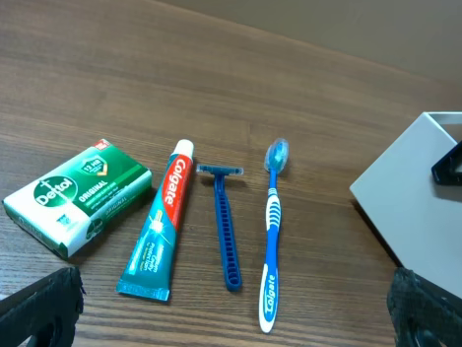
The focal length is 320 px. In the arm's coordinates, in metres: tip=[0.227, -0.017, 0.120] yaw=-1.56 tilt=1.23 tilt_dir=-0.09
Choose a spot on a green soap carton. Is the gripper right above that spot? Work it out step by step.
Green soap carton: pixel (62, 208)
Where the gripper would land: below the image
Offset right in the image ≈ -0.091 m
Offset up in the image ≈ 0.086 m
Image right, in the arm's axes = (cos(yaw), sin(yaw)) = (cos(-1.56), sin(-1.56)) = (0.011, -1.000)
Image up, in the arm's axes = (-sin(yaw), cos(yaw)) = (1.000, 0.011)
Move = offset right × image right + offset up × image up = -0.091 × (0.011, -1.000) + 0.086 × (1.000, 0.011) = (0.085, 0.092) m
Target = tip + move = (0.227, -0.017) + (0.085, 0.092) = (0.312, 0.075) m
Length of the move = √(0.085² + 0.092²) = 0.125 m
Lined up (within 0.02 m)? 0.125 ≥ 0.02, so no
